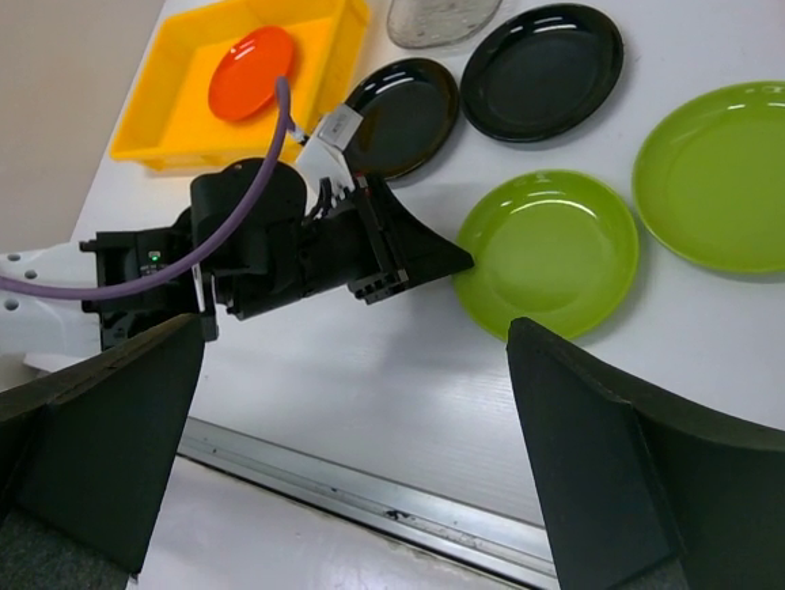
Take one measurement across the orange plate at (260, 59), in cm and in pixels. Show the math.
Actual size: about 14.5 cm
Opposite edges: (221, 118), (279, 29)
Size in pixels = sqrt((279 - 221)^2 + (118 - 29)^2) = 106 px
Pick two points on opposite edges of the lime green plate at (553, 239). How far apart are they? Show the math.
Actual size: about 13.4 cm
Opposite edges: (473, 255), (637, 255)
Size in pixels = 637 - 473 = 164 px
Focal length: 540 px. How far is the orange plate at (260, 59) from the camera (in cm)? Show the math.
Depth = focal length * actual size / size in pixels = 540 * 14.5 / 106 = 73.9 cm
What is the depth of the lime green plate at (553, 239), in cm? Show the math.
Depth = focal length * actual size / size in pixels = 540 * 13.4 / 164 = 44.1 cm
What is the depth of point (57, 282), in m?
0.325
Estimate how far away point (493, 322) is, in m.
0.443
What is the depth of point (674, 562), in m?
0.069
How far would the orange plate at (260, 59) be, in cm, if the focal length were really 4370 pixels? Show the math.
Depth = focal length * actual size / size in pixels = 4370 * 14.5 / 106 = 597.8 cm
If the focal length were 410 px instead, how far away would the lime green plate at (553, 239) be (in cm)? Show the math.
Depth = focal length * actual size / size in pixels = 410 * 13.4 / 164 = 33.5 cm
